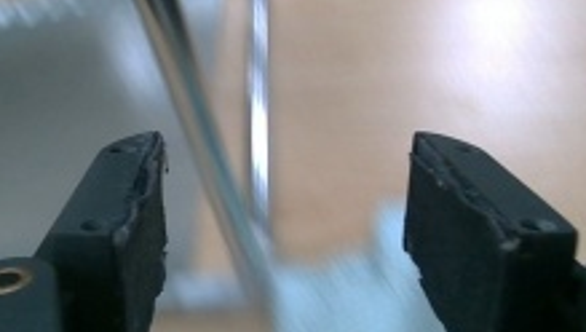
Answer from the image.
From where the picture was taken, the spot at pixel (207, 285) is about 21.7 cm away.
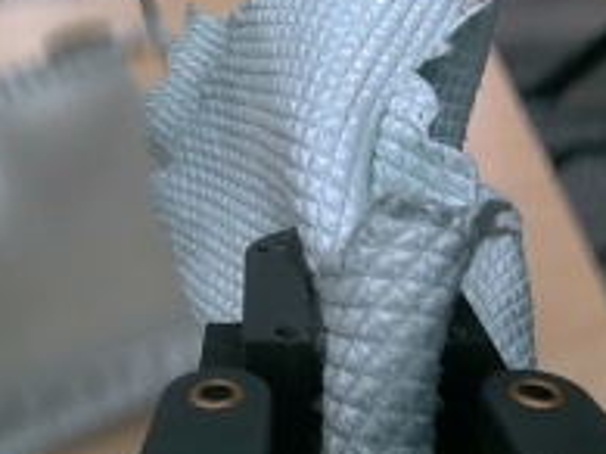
From where the picture was taken, the spot at pixel (458, 412) is about 8.0 cm away.
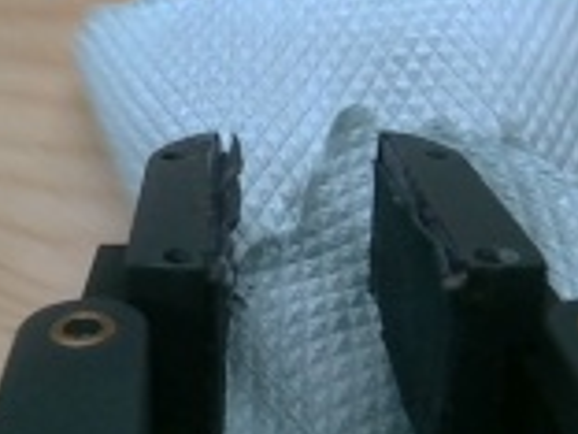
From where the picture was taken, the spot at pixel (24, 398) is about 6.0 cm away.
